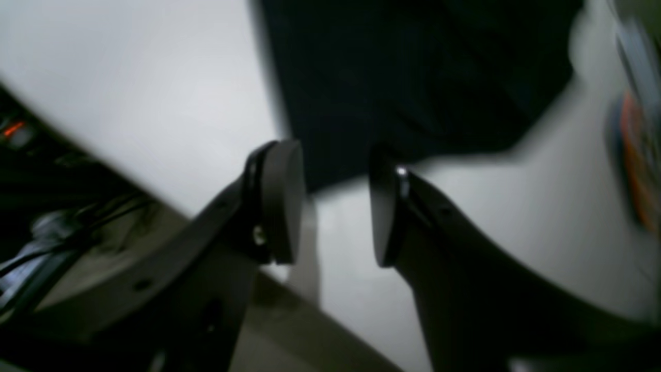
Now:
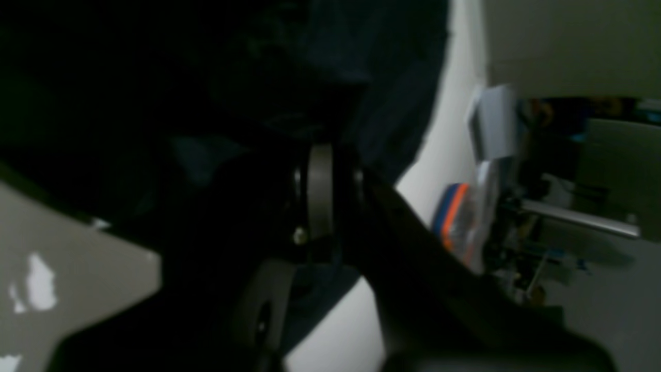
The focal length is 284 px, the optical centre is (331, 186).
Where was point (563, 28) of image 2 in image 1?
out of view
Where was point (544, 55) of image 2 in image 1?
out of view
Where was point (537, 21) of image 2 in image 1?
out of view
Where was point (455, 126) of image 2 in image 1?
[637, 51]
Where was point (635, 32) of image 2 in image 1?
out of view
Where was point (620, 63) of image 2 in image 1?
out of view
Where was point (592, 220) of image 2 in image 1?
out of view
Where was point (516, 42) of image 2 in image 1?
out of view
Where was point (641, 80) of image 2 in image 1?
out of view
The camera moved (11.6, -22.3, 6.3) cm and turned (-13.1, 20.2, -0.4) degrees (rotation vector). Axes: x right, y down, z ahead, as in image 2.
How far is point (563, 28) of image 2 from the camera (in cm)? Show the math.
Match in image 1: out of view, so can't triangulate
Estimated depth ~ 41.9 cm
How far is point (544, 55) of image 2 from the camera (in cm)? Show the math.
Match in image 1: out of view, so can't triangulate
Estimated depth ~ 46.0 cm
